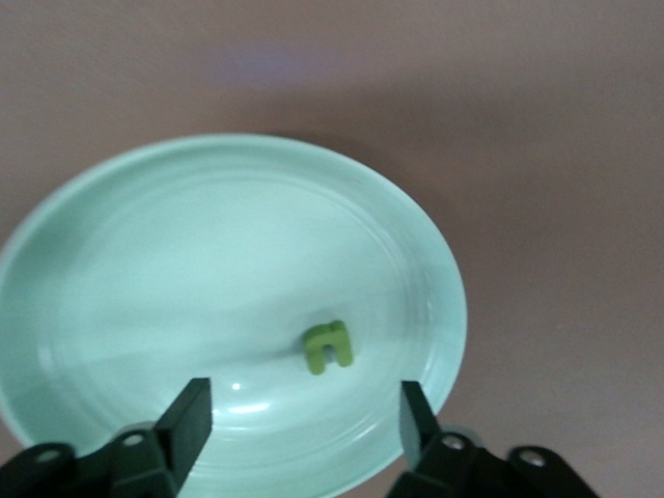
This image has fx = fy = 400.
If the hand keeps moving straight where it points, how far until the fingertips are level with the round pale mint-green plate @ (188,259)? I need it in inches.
I'd say 0.6 inches.
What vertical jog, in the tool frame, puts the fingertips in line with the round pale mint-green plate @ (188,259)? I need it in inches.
The gripper should go 2.1 inches up.
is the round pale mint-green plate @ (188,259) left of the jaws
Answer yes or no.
Yes
